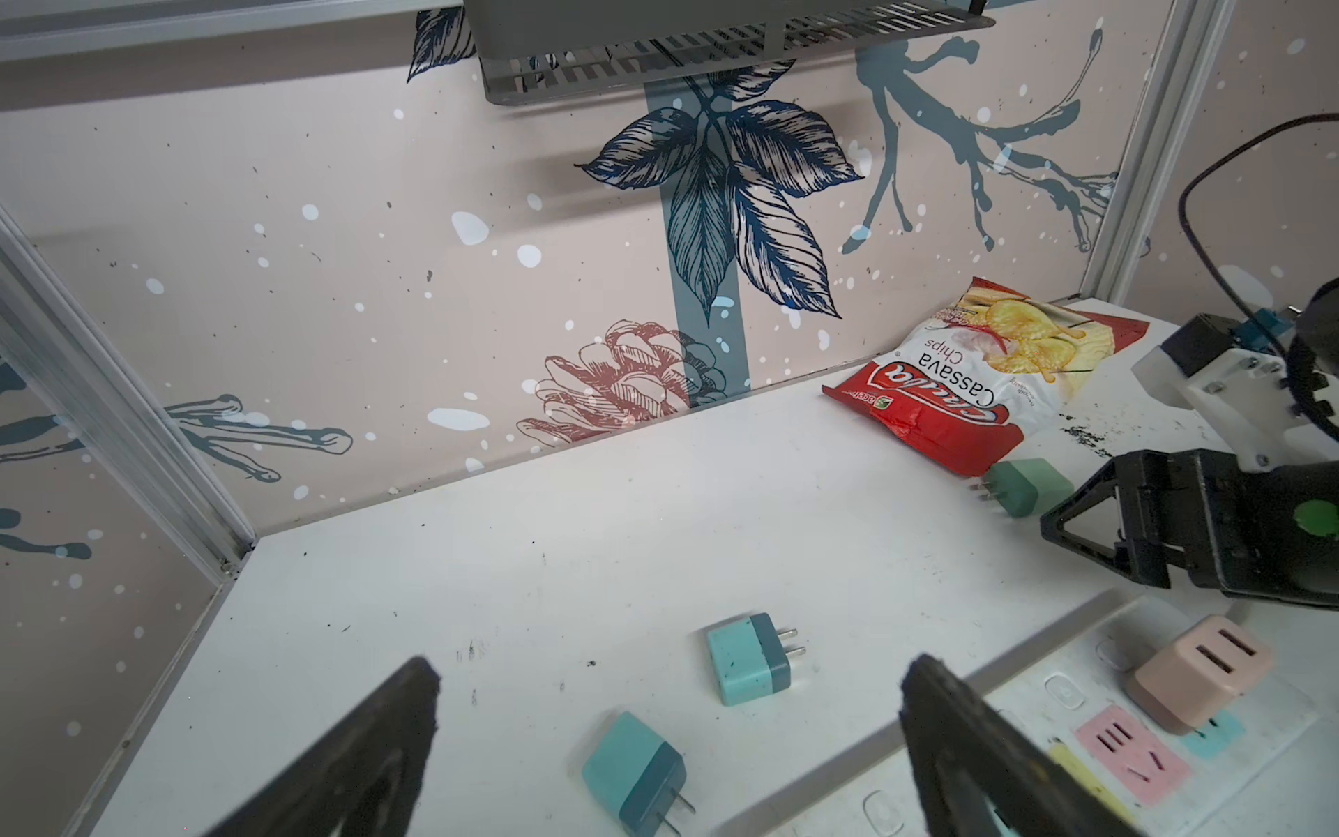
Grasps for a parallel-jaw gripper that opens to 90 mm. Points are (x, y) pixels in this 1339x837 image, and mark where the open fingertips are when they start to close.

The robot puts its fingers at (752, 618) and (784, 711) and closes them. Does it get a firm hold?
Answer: Yes

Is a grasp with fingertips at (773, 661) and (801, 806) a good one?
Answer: No

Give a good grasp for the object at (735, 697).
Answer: [[699, 684], [793, 651]]

